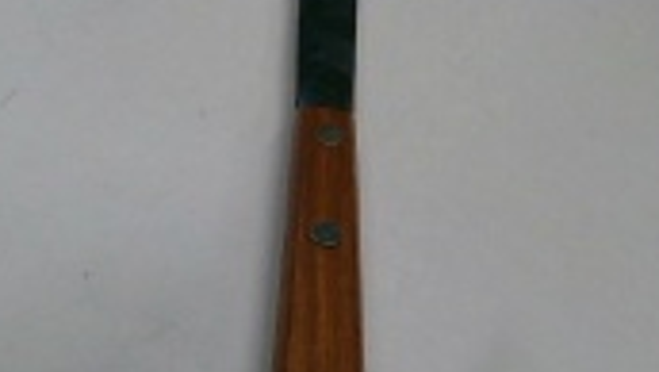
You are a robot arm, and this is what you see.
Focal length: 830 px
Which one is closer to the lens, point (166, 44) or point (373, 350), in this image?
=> point (373, 350)
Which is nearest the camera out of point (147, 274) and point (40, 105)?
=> point (147, 274)
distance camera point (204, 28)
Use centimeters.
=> 20.7
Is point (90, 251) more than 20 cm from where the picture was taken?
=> no
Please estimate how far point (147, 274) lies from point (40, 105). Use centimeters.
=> 5.1
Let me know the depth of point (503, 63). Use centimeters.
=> 22.2
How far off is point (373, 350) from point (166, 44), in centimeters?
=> 9.3
